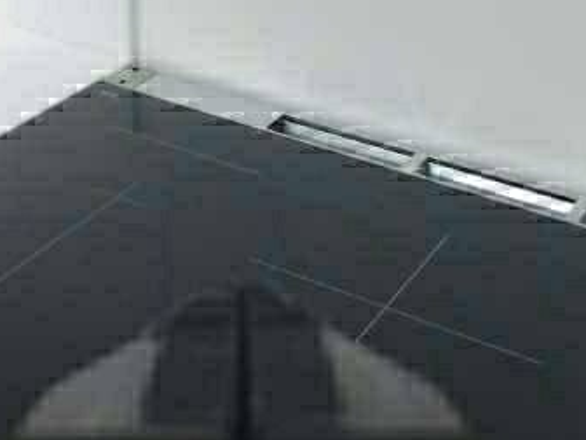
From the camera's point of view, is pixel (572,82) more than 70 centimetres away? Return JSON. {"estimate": true}
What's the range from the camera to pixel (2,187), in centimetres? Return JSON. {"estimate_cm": 94.4}
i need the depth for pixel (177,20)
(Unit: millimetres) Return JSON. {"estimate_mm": 1099}
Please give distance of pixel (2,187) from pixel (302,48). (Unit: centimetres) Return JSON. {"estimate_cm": 29.1}
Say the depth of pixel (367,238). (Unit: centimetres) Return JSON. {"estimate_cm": 89.0}
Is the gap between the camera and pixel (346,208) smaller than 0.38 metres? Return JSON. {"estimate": false}
